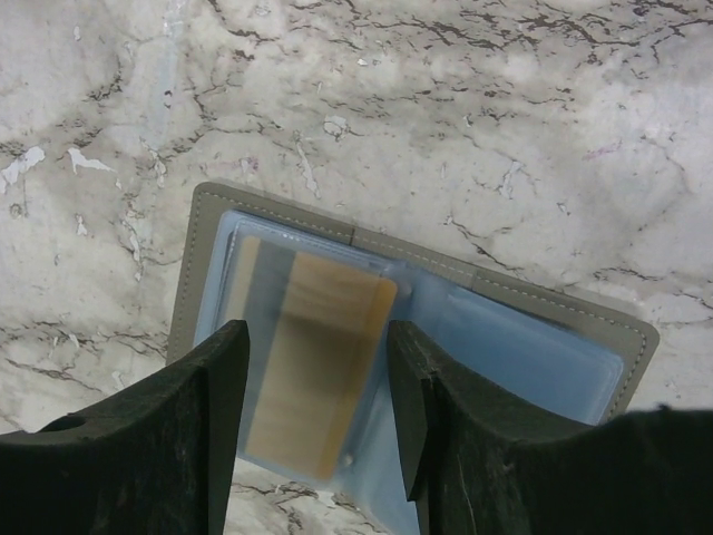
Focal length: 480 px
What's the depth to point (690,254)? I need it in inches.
6.0 in
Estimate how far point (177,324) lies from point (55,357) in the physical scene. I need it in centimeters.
6.5 cm
